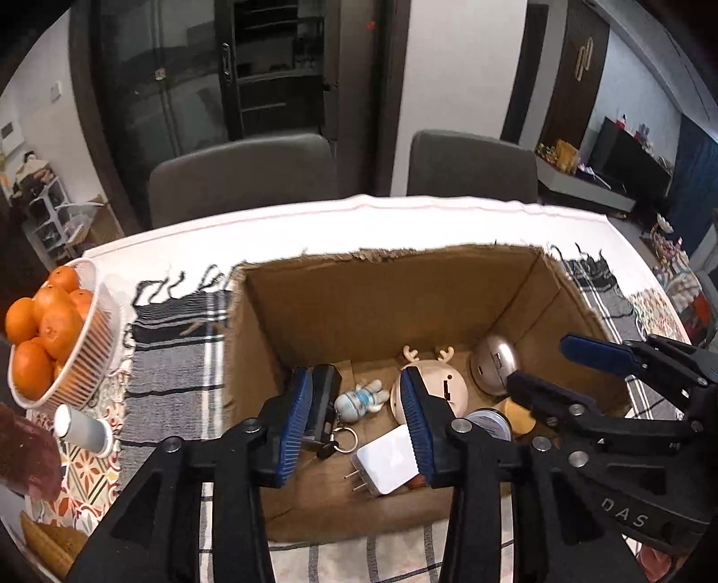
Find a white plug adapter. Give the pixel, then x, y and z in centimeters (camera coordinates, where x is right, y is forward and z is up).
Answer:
(388, 460), at (2.5, 18.8, -12.0)

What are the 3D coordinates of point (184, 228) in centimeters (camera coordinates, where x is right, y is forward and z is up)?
(-31.6, 42.3, 14.0)

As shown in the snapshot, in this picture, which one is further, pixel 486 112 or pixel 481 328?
pixel 486 112

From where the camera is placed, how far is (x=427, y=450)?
2.93 inches

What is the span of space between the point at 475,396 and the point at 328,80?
148.7 cm

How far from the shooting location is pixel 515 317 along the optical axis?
0.233 meters

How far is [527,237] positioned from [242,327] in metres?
0.517

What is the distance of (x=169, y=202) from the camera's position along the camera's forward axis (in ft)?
1.356

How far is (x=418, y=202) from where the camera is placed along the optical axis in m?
0.482

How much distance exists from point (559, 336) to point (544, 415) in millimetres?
125

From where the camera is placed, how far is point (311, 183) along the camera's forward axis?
458 millimetres

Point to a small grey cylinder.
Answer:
[83, 431]

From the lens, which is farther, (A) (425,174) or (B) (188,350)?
(A) (425,174)

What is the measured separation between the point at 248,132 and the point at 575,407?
11.035ft

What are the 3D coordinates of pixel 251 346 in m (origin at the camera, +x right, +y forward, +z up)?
(-0.062, 0.155, -0.025)

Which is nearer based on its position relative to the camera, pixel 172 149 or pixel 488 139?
pixel 488 139

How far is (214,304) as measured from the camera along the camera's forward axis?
0.323 m

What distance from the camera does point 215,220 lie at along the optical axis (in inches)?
17.18

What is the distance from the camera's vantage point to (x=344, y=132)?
1289 mm
